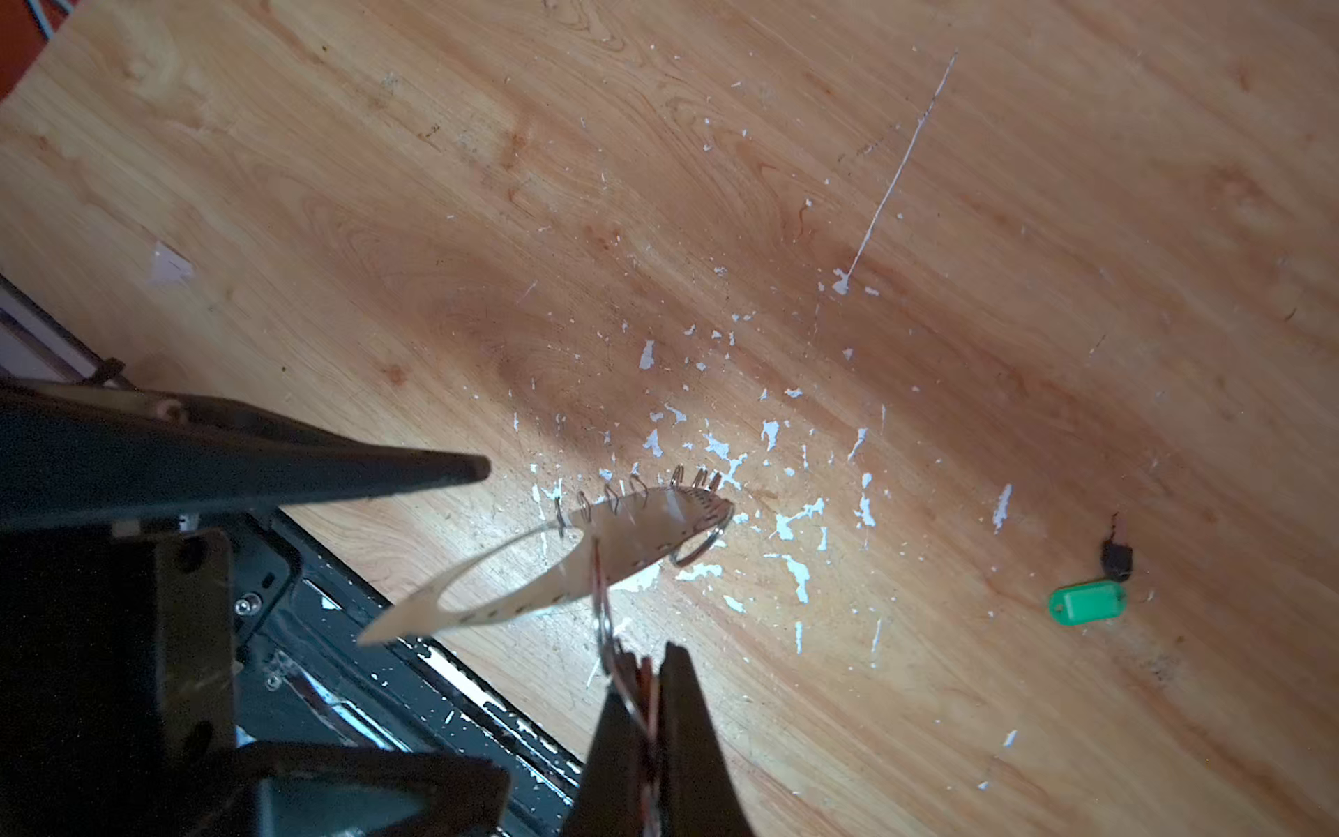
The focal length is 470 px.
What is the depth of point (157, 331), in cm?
33.1
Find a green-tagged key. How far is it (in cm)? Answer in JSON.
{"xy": [1085, 602], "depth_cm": 30.6}
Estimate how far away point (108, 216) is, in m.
0.335
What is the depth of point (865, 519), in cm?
31.5
